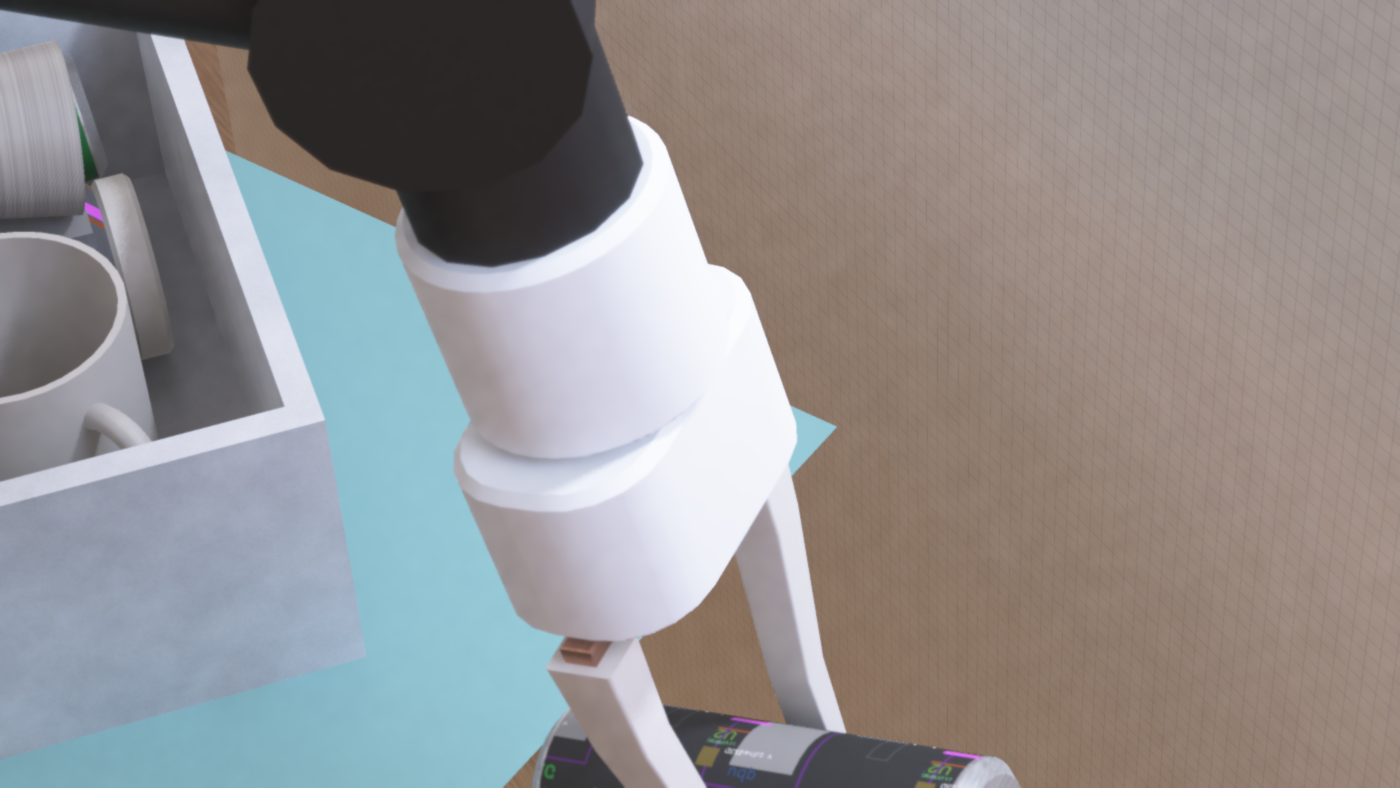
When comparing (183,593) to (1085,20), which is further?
(1085,20)

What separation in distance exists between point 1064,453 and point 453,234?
71.4cm

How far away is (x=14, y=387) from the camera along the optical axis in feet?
4.231

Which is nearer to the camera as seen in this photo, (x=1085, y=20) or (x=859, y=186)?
(x=1085, y=20)

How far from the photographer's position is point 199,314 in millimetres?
1375

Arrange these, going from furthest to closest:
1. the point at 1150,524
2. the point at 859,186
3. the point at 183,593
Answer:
1. the point at 859,186
2. the point at 1150,524
3. the point at 183,593

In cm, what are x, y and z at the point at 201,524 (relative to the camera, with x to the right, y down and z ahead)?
(-16.9, 4.4, 117.4)

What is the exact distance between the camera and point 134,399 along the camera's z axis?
1.225 meters

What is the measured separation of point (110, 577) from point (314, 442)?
85 millimetres

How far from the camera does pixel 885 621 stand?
1737mm

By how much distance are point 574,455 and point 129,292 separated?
0.508m

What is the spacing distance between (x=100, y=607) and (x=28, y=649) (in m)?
0.029

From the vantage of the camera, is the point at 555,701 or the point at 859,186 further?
the point at 859,186

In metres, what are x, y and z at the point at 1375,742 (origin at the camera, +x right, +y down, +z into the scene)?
(0.263, 0.136, 1.347)

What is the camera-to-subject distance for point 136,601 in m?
1.189

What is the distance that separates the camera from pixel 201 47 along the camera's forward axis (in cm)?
294.3

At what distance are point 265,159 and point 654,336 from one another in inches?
62.59

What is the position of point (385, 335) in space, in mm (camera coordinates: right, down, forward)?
(-124, -23, 1366)

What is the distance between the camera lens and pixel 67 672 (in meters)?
1.201

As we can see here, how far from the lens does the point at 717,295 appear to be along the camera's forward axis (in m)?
0.850

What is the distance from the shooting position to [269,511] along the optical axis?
1.181m

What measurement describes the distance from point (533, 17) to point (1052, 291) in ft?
2.329

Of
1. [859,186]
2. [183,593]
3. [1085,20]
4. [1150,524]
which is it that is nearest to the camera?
[183,593]
